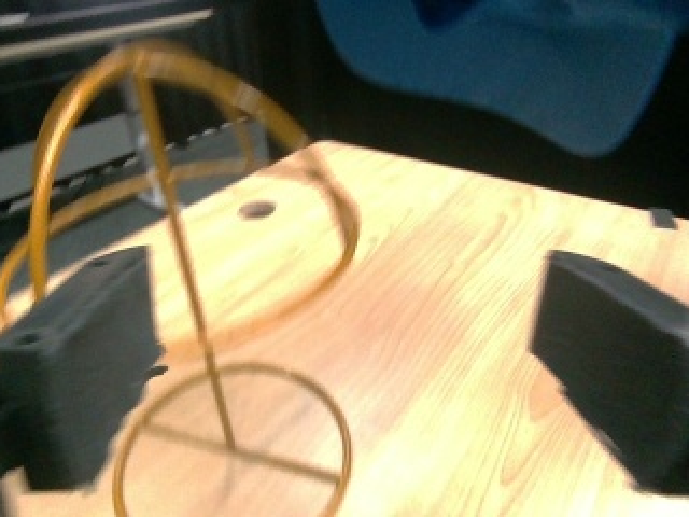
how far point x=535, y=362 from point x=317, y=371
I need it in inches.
Estimated: 6.8 inches.
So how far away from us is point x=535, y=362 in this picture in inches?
Somewhere near 15.2 inches.
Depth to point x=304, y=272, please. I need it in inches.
Somewhere near 19.3 inches.
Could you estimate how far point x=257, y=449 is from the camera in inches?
Approximately 12.4 inches.
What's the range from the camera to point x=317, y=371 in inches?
The camera is 14.8 inches from point x=317, y=371.
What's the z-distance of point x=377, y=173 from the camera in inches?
27.5 inches.
